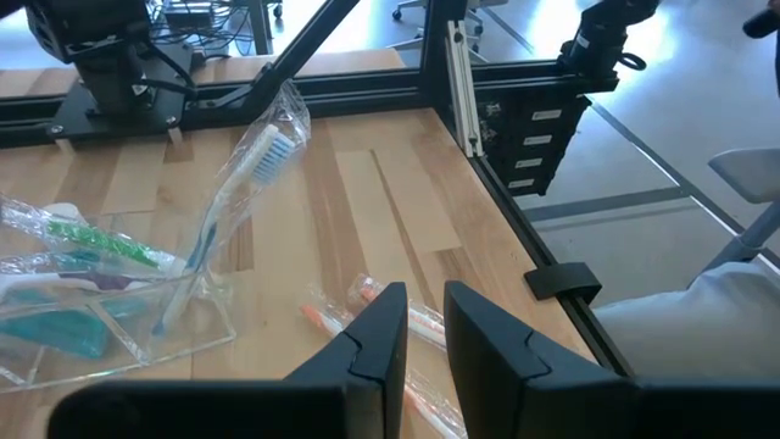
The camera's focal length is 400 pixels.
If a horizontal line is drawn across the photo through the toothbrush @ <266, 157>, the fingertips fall below it.
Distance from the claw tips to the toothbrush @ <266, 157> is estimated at 4 in.
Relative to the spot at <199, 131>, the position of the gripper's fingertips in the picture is lower.
